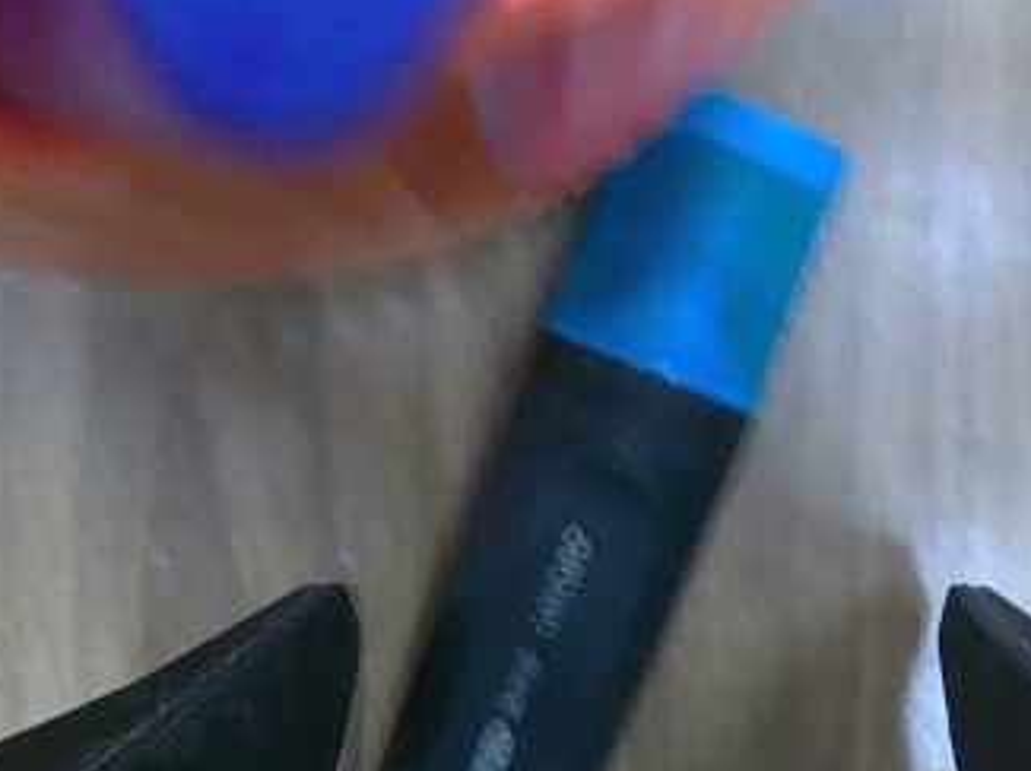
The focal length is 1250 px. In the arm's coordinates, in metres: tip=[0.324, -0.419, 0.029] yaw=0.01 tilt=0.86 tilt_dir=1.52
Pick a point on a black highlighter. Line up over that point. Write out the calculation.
Black highlighter: pixel (578, 604)
Where the gripper would land: (643, 616)
Offset right in the picture ≈ -0.008 m
Offset up in the picture ≈ 0.002 m
Picture right, in the arm's axes = (cos(yaw), sin(yaw)) = (cos(0.01), sin(0.01)) = (1.000, 0.010)
Picture up, in the arm's axes = (-sin(yaw), cos(yaw)) = (-0.010, 1.000)
Move = offset right · picture right + offset up · picture up = -0.008 · (1.000, 0.010) + 0.002 · (-0.010, 1.000) = (-0.008, 0.002) m
New position = tip + move = (0.324, -0.419) + (-0.008, 0.002) = (0.316, -0.417) m
Distance to move = √((-0.008)² + 0.002²) = 0.008 m
Lined up to begin with (within 0.02 m)? 0.008 < 0.02, so yes
